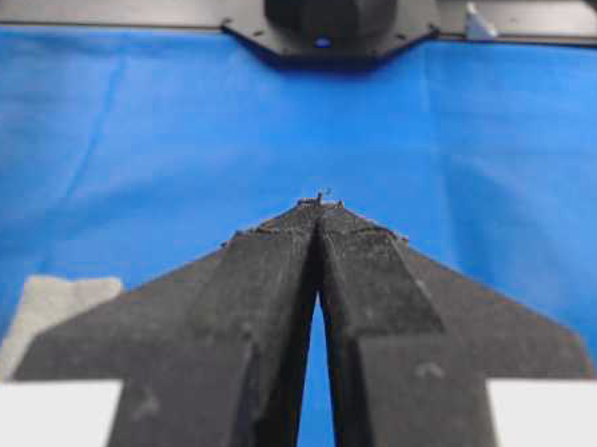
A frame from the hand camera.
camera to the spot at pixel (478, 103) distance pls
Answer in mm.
716

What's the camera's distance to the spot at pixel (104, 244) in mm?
139

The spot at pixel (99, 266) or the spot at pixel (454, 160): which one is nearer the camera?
spot at pixel (99, 266)

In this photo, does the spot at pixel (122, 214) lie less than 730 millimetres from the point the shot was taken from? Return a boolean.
True

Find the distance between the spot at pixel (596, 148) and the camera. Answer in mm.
663

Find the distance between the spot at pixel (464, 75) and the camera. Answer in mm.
755

